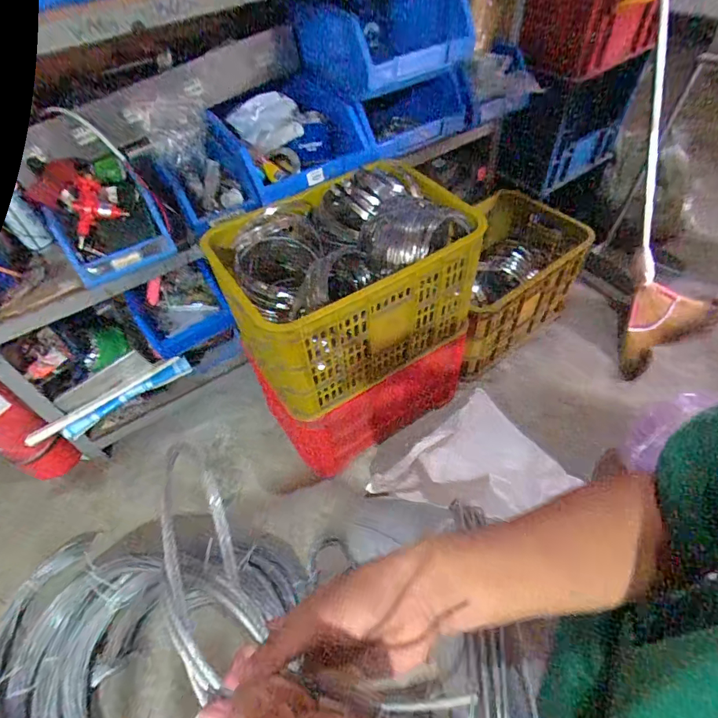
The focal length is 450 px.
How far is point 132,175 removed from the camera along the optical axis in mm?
1001

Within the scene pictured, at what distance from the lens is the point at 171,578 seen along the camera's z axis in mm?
1061

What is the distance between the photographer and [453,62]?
939 millimetres

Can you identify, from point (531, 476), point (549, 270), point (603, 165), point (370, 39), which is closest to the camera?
point (370, 39)

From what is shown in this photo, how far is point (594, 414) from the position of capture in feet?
4.629

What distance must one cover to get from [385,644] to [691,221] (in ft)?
6.433

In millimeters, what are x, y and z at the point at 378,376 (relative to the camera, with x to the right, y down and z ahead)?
(47, 40, 1058)

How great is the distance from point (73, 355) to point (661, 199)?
190.6cm

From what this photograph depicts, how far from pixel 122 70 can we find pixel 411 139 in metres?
0.712

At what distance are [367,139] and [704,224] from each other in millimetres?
1400

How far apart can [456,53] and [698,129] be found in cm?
100.8

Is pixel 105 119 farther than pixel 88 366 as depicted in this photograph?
No

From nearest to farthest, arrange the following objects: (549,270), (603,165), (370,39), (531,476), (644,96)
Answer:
1. (370,39)
2. (531,476)
3. (549,270)
4. (644,96)
5. (603,165)

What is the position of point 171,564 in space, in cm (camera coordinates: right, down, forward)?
(-45.2, 49.5, 108.0)

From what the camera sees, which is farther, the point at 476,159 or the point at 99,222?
the point at 476,159

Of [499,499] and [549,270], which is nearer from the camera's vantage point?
[499,499]

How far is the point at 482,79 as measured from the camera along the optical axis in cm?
107.8

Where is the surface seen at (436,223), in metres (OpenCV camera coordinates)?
(0.159, -0.278, 0.923)

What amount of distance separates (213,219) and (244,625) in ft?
3.097

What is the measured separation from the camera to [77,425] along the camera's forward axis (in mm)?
1140

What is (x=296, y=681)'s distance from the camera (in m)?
0.271

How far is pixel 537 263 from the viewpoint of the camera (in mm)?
1508

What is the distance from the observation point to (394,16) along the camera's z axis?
2.739 ft
